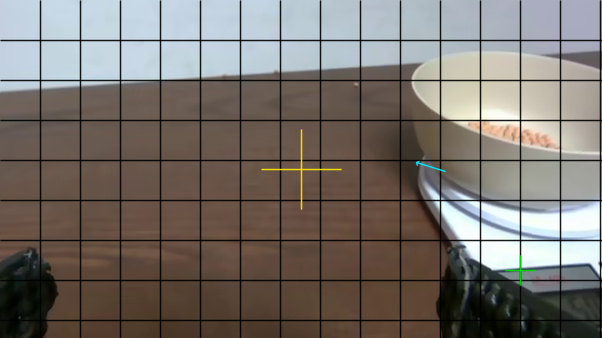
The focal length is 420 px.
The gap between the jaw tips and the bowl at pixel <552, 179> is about 10 inches.
